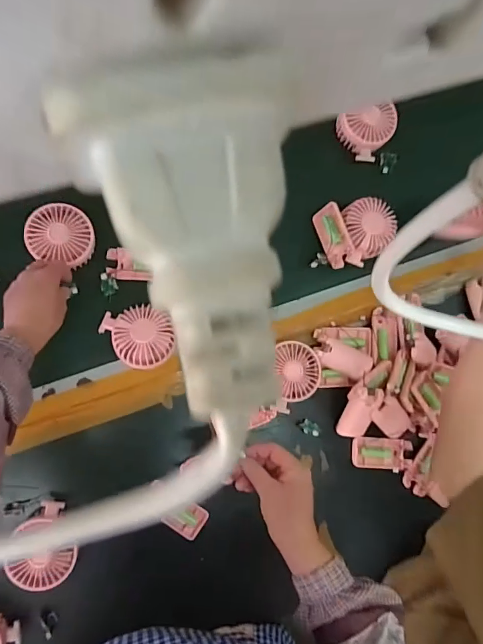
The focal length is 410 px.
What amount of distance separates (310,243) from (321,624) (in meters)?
0.515

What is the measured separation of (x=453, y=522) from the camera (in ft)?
1.585

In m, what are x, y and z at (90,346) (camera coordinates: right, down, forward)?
(-0.269, 0.044, 0.715)

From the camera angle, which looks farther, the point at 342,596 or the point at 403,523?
the point at 403,523

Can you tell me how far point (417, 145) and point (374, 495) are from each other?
588 millimetres

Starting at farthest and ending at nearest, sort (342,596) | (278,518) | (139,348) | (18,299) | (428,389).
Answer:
(428,389)
(139,348)
(18,299)
(278,518)
(342,596)

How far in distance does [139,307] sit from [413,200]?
0.498 meters

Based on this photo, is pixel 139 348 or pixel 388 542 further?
pixel 388 542

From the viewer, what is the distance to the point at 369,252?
661 mm

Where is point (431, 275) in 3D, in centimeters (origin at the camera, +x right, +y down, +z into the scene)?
(30.7, -7.3, 70.1)

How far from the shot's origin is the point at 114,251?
1.973 ft

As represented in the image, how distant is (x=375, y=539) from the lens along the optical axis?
699 millimetres

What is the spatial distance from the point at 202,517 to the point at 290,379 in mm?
236

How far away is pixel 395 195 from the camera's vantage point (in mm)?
741

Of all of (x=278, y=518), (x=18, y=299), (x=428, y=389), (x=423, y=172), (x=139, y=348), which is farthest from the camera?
(x=423, y=172)

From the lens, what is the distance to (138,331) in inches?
21.63

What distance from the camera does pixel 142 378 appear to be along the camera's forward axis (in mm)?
591

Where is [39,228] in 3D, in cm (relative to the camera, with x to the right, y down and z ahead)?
(-27.8, -12.6, 56.2)

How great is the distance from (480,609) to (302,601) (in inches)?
8.74

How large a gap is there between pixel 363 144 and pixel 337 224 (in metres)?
0.149

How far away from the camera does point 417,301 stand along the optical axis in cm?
70.3

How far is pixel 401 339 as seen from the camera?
2.237 ft

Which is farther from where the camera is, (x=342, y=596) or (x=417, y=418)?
(x=417, y=418)
